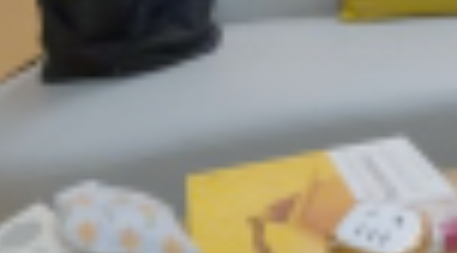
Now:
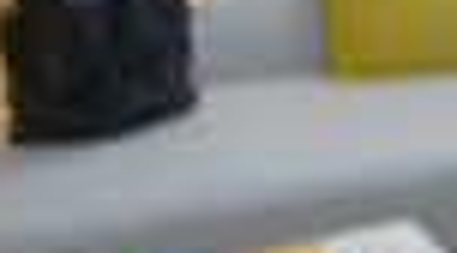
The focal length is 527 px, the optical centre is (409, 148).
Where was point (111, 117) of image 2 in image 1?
[139, 52]
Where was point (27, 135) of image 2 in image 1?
[59, 73]
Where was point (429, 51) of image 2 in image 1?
out of view
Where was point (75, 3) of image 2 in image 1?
out of view
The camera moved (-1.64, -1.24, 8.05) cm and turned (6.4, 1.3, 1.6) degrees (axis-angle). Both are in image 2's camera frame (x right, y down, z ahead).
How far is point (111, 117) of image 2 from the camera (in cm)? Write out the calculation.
Same point in image 1: (139, 52)
Lens distortion: too large to triangulate
Depth by eye ≈ 76.0 cm
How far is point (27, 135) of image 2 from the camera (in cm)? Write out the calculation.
Same point in image 1: (59, 73)
Lens distortion: too large to triangulate
Depth by eye ≈ 73.6 cm
